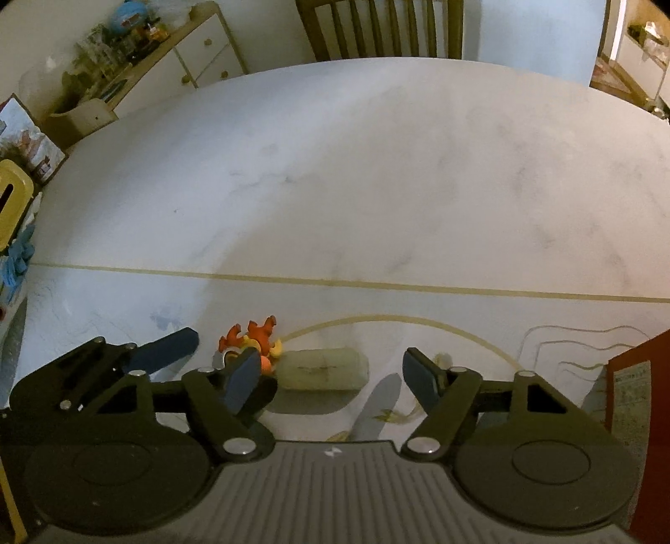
1. Is pixel [423, 380] nearer the camera than pixel [436, 92] is?
yes
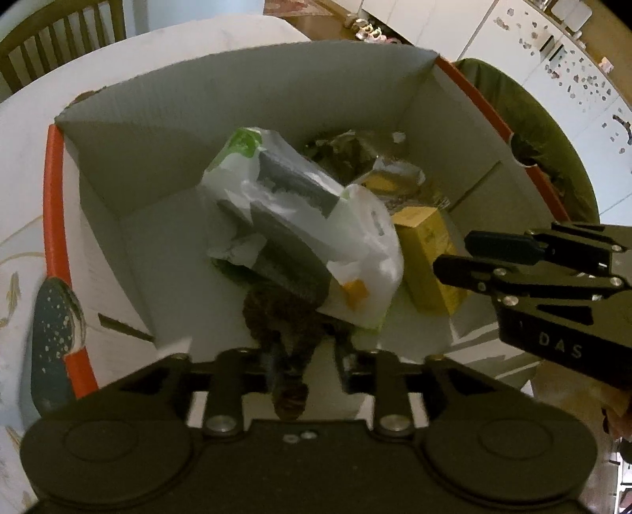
2. Is pixel [314, 233] nearer the camera than pixel [495, 140] is?
yes
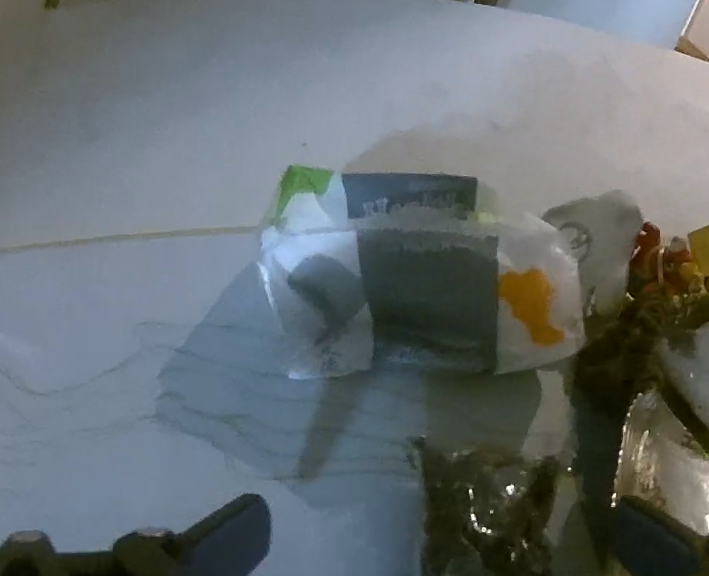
3. Is pixel [124, 34] nearer the camera than pixel [561, 268] is?
no
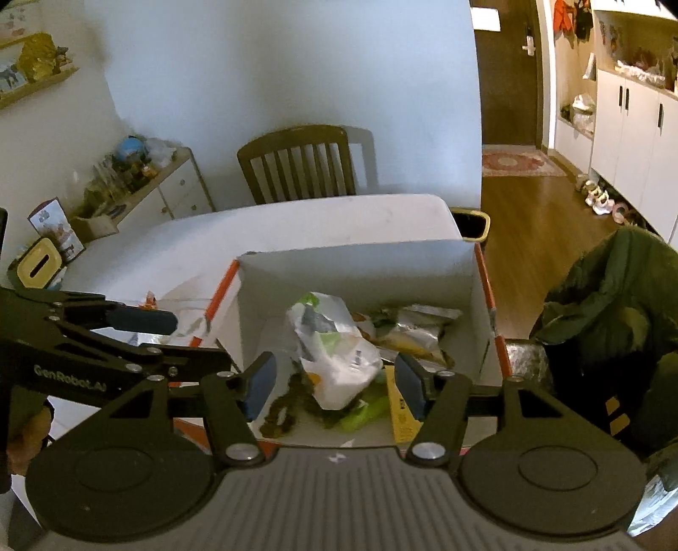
4. Is pixel [503, 163] nearer the camera than pixel [244, 197] is?
no
